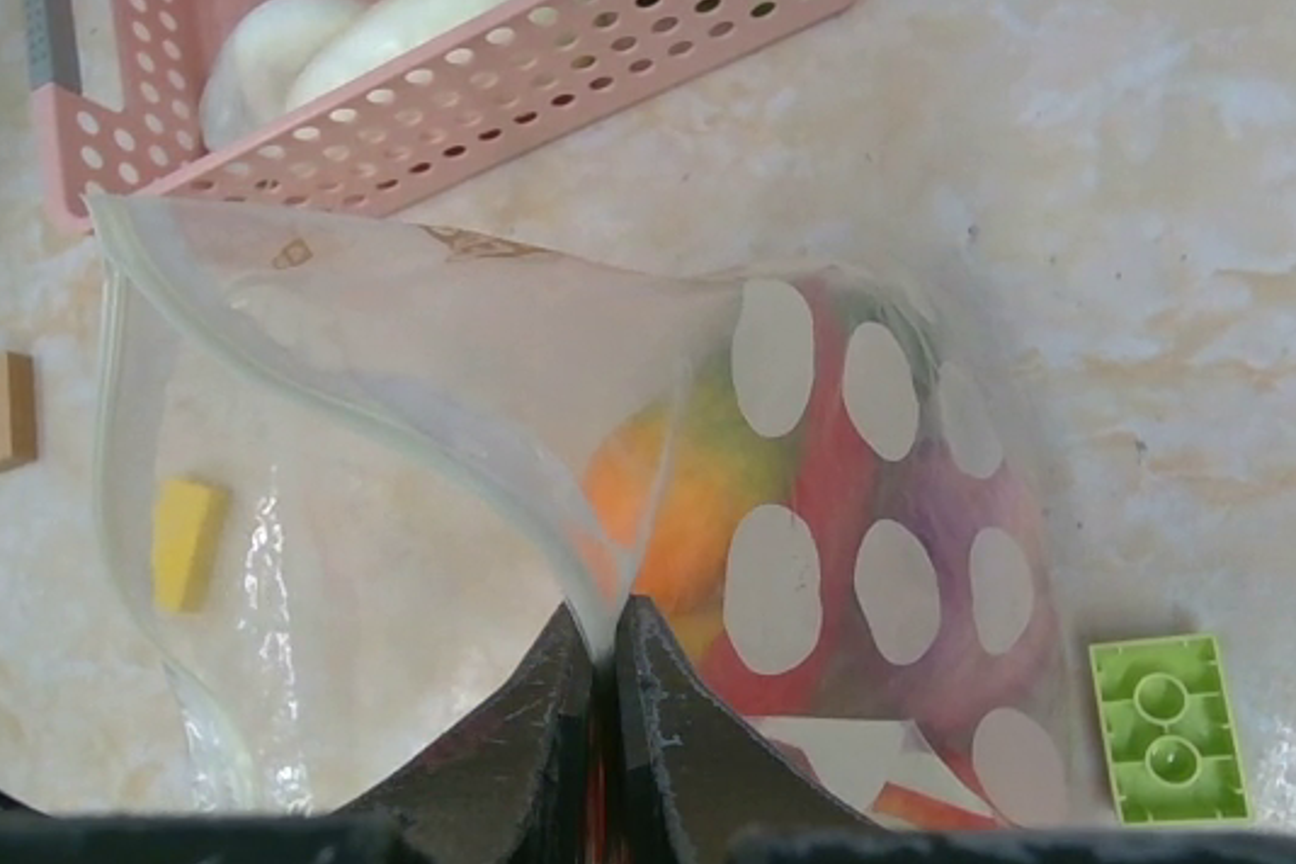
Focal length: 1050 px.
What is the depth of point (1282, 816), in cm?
27.7
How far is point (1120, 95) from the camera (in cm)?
32.2
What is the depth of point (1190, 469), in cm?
29.9
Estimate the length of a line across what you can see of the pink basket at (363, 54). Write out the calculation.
Actual span ~ 25.9 cm
Endpoints: (30, 54), (743, 54)
Span in the image = 743 - 30 = 713 px
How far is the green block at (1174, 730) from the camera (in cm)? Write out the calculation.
Actual span ~ 3.2 cm
Endpoints: (1105, 743), (1232, 721)
Span in the image = sqrt((1232 - 1105)**2 + (743 - 721)**2) = 129 px
Depth = focal length * actual span / span in the image = 1050 * 3.2 / 129 = 26.0 cm
